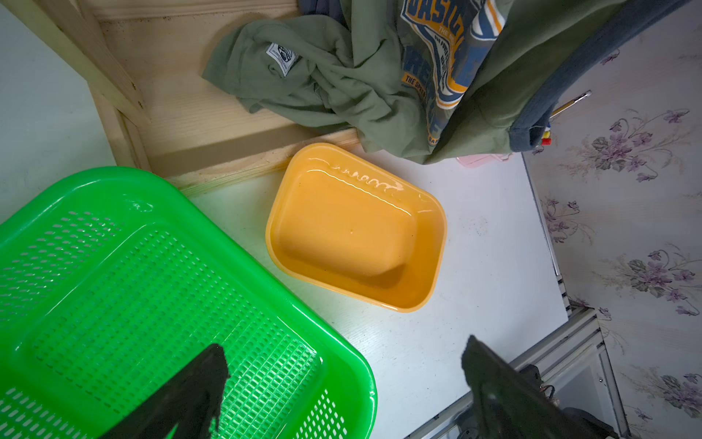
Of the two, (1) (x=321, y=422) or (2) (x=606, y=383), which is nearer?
(1) (x=321, y=422)

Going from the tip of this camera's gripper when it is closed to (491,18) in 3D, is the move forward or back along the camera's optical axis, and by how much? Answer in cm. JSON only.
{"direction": "forward", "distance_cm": 9.1}

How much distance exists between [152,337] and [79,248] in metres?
0.119

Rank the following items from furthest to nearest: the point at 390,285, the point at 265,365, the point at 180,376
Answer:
1. the point at 390,285
2. the point at 265,365
3. the point at 180,376

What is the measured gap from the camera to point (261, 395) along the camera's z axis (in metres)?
0.322

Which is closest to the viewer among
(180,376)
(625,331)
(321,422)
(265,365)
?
(180,376)

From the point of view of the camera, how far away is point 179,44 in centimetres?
32.7

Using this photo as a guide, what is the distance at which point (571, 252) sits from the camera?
0.572 meters

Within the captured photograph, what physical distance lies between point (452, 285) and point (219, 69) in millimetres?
482

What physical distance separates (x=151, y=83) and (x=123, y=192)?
16.6cm

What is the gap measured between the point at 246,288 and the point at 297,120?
0.751 feet

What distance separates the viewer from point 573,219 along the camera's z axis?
1.815ft

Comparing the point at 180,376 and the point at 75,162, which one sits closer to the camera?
the point at 180,376

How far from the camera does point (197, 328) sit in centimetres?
30.7

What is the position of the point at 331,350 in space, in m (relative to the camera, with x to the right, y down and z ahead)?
(-0.017, 0.138, 0.271)

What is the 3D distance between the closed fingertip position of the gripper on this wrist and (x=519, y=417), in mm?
55

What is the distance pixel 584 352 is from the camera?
533mm

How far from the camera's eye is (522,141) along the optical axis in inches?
9.52

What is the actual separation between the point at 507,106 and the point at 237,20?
0.373 meters

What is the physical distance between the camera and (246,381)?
0.319 metres

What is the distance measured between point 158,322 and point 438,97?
0.414 m

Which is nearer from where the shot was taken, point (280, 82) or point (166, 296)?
point (166, 296)

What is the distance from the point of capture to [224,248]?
240 mm

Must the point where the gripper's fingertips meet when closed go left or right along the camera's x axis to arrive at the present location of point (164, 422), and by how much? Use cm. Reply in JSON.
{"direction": "left", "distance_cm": 4.8}

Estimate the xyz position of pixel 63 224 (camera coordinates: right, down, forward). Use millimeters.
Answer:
(-251, 7, 217)

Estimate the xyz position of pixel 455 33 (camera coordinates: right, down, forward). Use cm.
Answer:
(11.6, -18.3, 26.3)

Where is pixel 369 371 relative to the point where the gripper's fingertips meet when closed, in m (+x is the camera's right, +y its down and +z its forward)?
(0.025, 0.111, 0.179)
